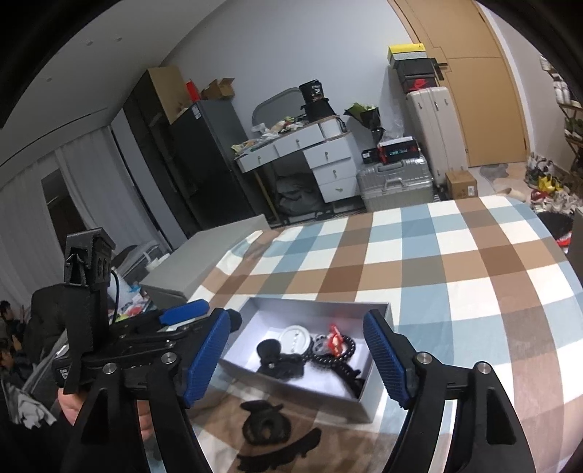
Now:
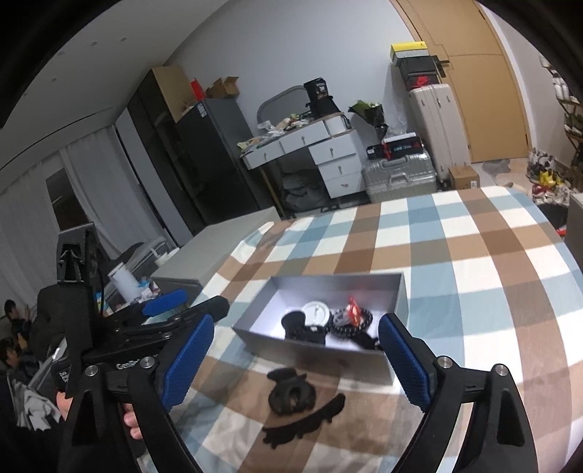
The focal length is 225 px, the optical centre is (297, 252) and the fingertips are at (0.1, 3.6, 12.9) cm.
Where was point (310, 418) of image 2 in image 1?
[284, 450]
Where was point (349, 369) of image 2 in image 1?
[327, 403]
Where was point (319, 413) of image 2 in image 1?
[293, 446]
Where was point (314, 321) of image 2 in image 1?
[293, 347]
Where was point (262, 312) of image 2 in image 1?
[240, 335]
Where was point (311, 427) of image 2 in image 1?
[285, 459]
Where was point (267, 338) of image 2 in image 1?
[240, 368]
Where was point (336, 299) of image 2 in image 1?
[317, 324]
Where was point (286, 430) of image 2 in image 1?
[260, 460]
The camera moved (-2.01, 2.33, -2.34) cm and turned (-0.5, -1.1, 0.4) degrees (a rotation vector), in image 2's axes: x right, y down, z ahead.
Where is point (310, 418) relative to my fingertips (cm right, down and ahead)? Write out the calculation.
Match in image 1: (284, 450)
Lens distortion: too large to triangulate
Depth ≈ 16.9 cm
Right of the camera ≈ 1.2 cm
Down from the camera ≈ 15.6 cm
Offset = (right, down, depth) − fingertips = (1.2, 15.6, 16.9) − (0.1, 3.6, 12.9) = (1.1, 12.0, 4.0) cm
Is that point where the fingertips would close? no
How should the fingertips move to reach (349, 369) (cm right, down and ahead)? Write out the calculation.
Match in image 1: (327, 403)
Lens distortion: too large to triangulate
Depth ≈ 18.4 cm
Right of the camera ≈ 4.8 cm
Down from the camera ≈ 10.9 cm
Offset = (right, down, depth) − fingertips = (4.8, 10.9, 18.4) − (0.1, 3.6, 12.9) = (4.7, 7.3, 5.5) cm
Is that point where the fingertips would close? no
